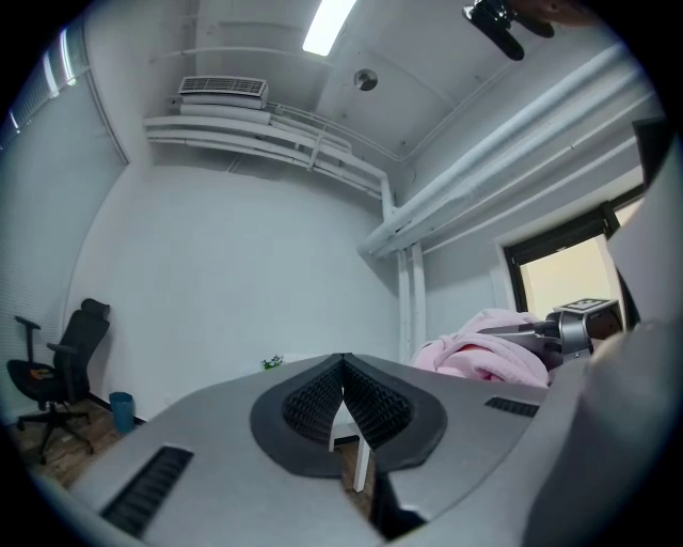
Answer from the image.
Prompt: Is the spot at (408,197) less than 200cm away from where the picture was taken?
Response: yes

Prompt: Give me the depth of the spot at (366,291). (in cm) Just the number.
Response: 162.2

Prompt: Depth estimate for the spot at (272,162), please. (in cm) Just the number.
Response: 157.0

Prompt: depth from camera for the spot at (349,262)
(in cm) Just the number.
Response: 163.0

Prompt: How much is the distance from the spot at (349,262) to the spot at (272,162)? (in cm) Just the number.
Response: 146.7

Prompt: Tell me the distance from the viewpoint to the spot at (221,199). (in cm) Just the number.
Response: 124.1

